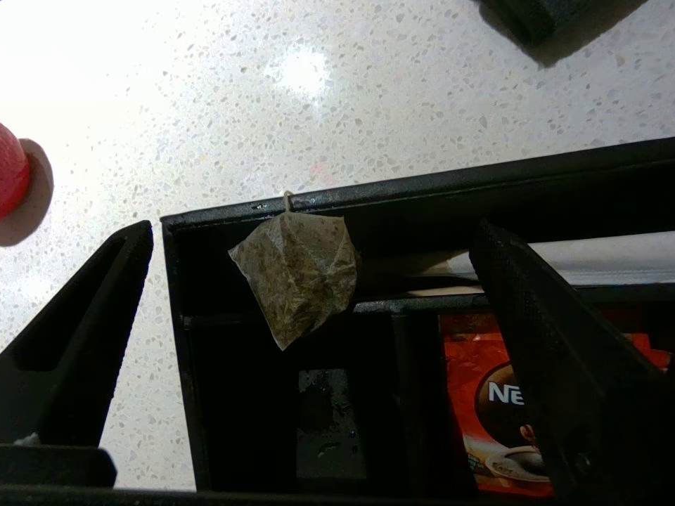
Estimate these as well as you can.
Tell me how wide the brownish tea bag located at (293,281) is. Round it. Roughly 4 cm.
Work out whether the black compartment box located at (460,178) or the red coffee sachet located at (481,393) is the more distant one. Probably the red coffee sachet.
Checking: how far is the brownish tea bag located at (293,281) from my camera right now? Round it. Close to 14 cm.
